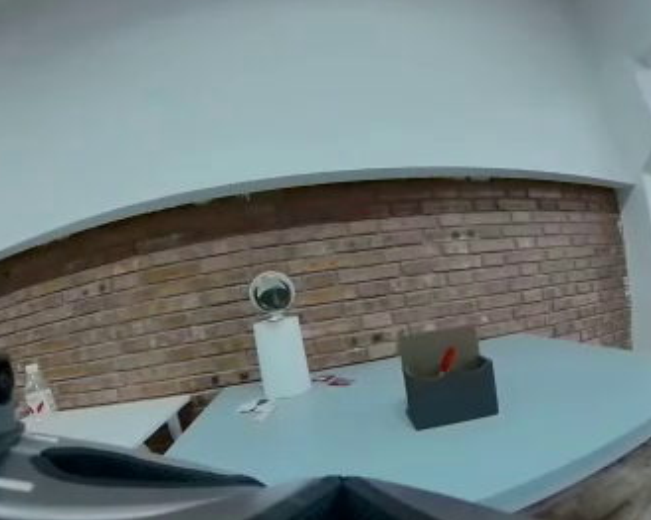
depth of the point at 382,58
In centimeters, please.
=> 107.7 cm
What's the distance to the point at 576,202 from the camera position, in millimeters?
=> 1225 mm
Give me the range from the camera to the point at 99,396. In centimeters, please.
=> 90.6 cm
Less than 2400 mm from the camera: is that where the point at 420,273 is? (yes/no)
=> yes
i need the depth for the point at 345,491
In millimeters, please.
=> 85 mm
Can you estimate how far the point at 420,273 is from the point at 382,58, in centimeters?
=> 83.3 cm
